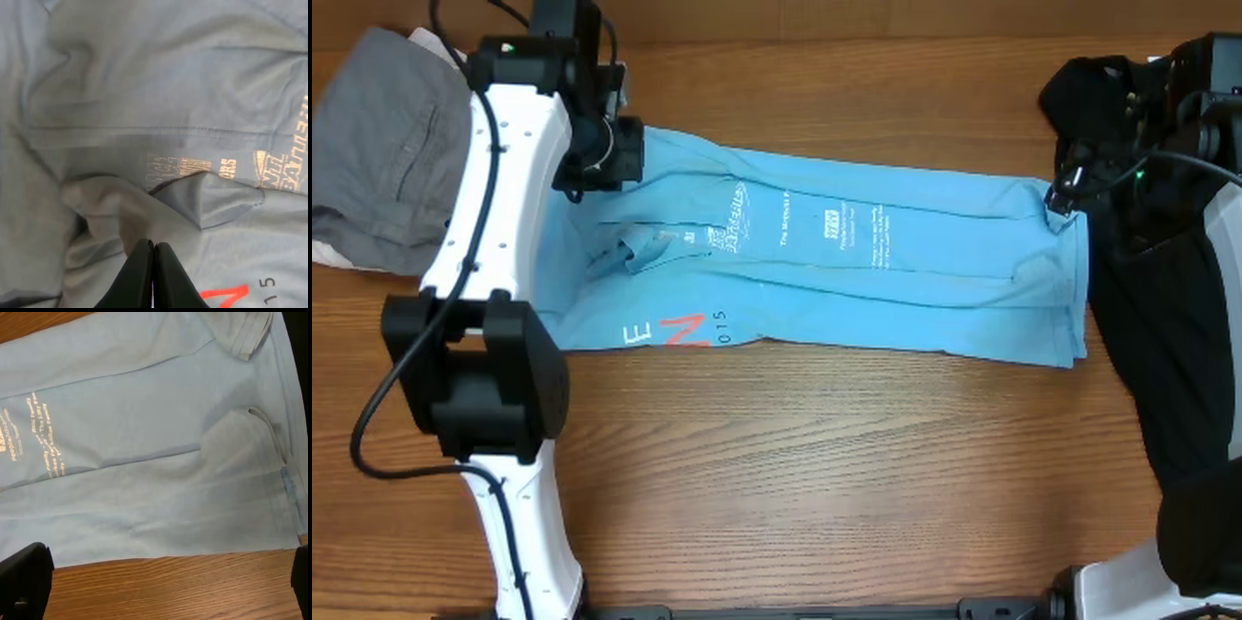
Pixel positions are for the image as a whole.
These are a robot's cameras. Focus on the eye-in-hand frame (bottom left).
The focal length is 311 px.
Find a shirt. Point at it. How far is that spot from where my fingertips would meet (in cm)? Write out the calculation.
Where the fingertips would meet: pixel (171, 560), depth ≈ 9.5 cm
Shirt: pixel (108, 467), depth ≈ 32.0 cm
Forward = object depth - fingertip depth = 32.0 - 9.5 = 22.5 cm
Right of the fingertips ≈ -6.5 cm
Down from the fingertips ≈ -1.3 cm
Distance = √(forward² + right² + down²) = √(22.5² + (-6.5)² + (-1.3)²) = 23.5 cm
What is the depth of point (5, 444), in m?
0.345
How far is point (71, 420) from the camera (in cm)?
32.2
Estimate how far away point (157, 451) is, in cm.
30.5
